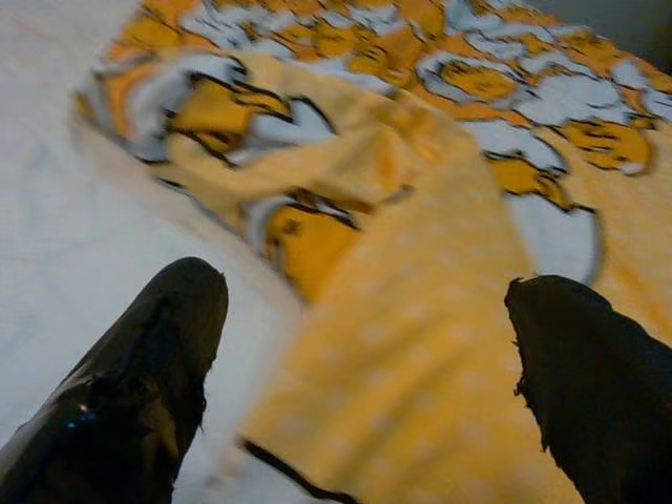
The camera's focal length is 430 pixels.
- how far is it pixel (421, 20) to pixel (394, 301)
(in m) Number only.
= 0.663
- Let me know the depth of pixel (499, 112). (in m) Number only.
= 0.527
- How much farther away does pixel (437, 17) sit than pixel (440, 452), in m? Number only.
= 0.552
- Would you say pixel (394, 301) sits under 0.5 meters away from the camera? Reply YES or NO.
= YES.
- What is the direct line distance between pixel (440, 452) and pixel (432, 427), in m? Number only.
= 0.012
- Depth to pixel (324, 353), please. (in m) Number only.
= 0.248
- What's the camera's distance to pixel (432, 427), in m? Number only.
= 0.222
- Give me the range from the camera to pixel (421, 20). (in m) Number only.
= 0.746
